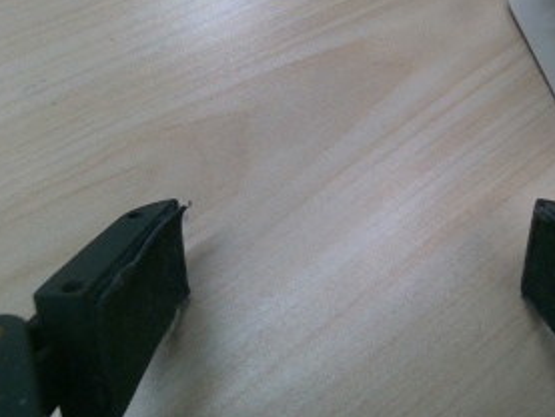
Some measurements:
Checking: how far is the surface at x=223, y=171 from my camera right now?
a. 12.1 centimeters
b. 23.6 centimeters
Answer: a
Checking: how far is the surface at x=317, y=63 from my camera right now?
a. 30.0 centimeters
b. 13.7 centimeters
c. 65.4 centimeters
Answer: b
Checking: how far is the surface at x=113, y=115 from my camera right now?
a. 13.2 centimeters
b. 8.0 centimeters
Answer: a
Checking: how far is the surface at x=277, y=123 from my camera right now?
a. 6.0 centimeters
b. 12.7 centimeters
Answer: b
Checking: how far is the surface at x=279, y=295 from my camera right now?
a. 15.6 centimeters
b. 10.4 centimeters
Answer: b
